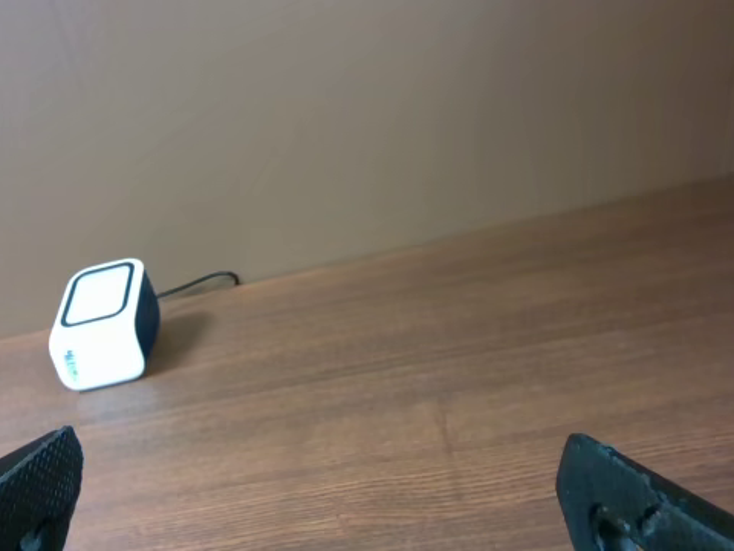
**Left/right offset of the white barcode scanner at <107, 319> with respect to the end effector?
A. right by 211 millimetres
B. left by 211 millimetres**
B. left by 211 millimetres

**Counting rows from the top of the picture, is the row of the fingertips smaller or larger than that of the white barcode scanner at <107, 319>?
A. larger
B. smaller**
A. larger

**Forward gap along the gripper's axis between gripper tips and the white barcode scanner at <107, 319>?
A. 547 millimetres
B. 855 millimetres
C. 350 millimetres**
C. 350 millimetres

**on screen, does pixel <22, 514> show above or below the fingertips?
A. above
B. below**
B. below

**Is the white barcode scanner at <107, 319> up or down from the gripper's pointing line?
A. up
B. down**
B. down

